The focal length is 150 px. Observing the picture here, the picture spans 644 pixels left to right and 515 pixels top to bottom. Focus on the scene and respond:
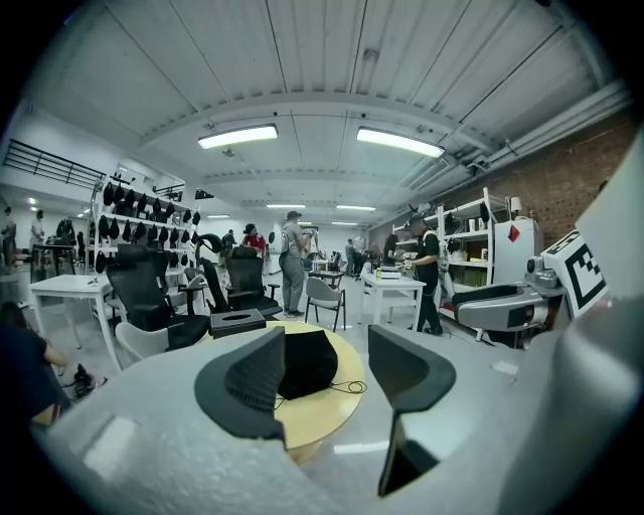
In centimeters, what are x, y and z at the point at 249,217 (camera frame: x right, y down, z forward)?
(-256.1, -118.9, 477.9)

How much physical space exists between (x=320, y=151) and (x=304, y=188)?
164.6 centimetres

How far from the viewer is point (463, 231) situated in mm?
2283

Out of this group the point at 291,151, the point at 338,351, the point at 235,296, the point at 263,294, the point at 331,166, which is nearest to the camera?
the point at 338,351

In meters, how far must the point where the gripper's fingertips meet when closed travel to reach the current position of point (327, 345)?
0.517

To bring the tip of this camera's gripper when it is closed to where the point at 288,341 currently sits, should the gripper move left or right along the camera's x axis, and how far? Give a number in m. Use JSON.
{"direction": "left", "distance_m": 0.152}

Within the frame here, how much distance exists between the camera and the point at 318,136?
2.023m

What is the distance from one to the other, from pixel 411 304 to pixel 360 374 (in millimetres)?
1473

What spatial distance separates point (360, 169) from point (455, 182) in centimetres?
200.9

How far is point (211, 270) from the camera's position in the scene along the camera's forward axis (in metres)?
0.795

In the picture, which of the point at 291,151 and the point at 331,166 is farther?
the point at 331,166

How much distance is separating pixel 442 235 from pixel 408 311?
154.3 centimetres

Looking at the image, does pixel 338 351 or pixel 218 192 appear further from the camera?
pixel 218 192

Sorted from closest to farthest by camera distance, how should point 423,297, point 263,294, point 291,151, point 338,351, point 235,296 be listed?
point 338,351 < point 235,296 < point 423,297 < point 263,294 < point 291,151

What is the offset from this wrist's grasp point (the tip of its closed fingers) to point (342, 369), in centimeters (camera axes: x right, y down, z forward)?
(4.9, 31.9, 30.2)

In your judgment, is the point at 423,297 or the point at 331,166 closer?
the point at 423,297

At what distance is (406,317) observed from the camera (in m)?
2.377

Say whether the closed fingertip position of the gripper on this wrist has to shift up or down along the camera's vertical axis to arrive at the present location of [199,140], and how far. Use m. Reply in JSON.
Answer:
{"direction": "up", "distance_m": 1.559}

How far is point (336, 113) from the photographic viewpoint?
1.543 m

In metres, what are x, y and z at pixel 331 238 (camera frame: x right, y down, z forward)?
(0.227, -0.455, 4.934)

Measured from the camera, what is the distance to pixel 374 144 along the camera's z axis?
6.864 feet

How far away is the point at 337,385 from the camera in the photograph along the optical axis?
34.2cm

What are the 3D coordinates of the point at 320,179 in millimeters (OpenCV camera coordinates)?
(-91, -1612, 3148)

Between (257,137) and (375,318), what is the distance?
2.583 m

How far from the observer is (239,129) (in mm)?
1397

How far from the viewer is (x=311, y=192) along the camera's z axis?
167.76 inches

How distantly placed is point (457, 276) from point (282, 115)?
3641 mm
